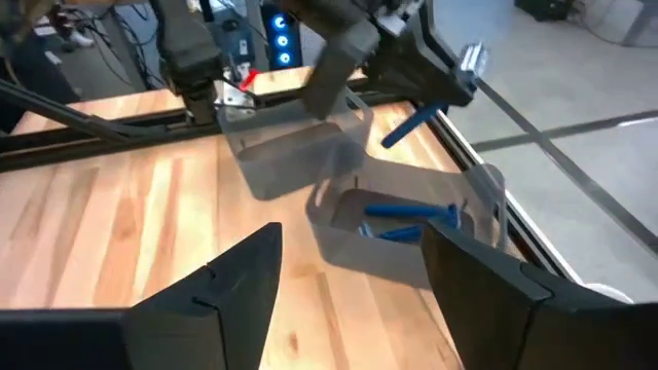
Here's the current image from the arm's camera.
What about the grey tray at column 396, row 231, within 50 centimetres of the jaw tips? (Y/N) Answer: Y
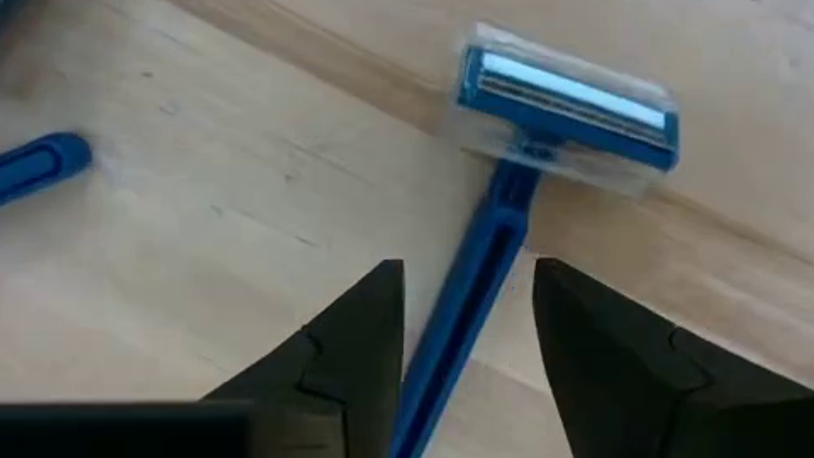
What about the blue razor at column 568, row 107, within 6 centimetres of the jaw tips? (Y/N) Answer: Y
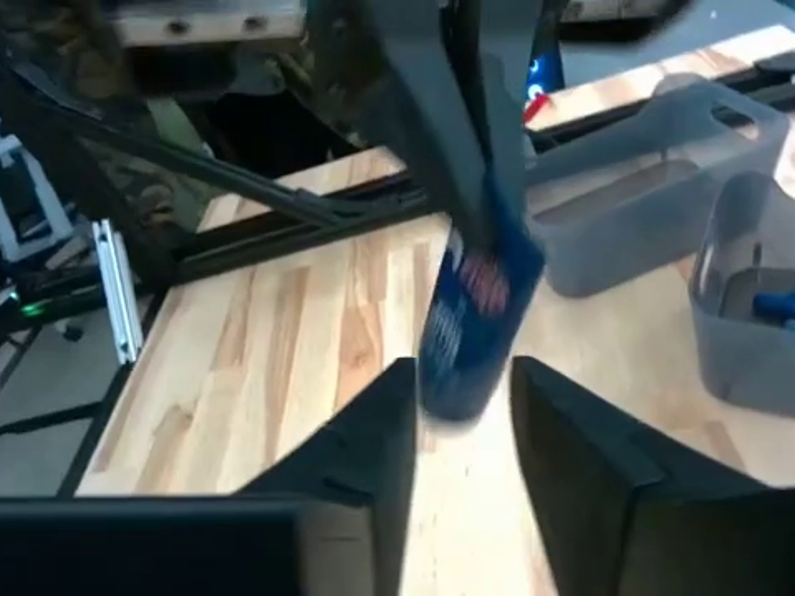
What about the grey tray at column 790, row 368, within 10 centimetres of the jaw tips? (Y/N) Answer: N
